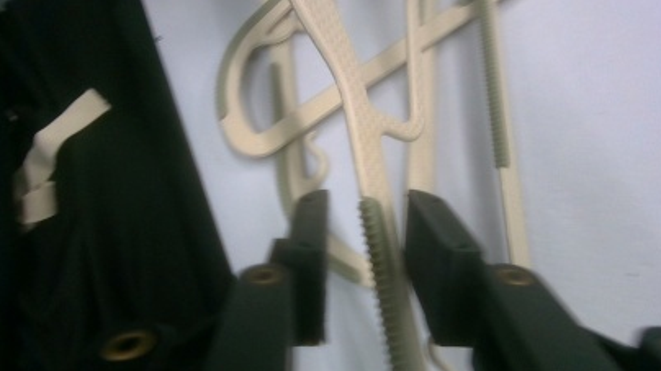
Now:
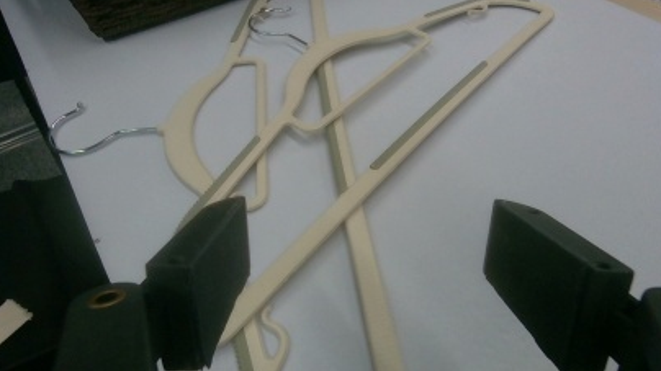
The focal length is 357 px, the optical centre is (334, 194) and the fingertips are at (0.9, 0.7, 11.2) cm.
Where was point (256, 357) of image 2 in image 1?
[294, 175]
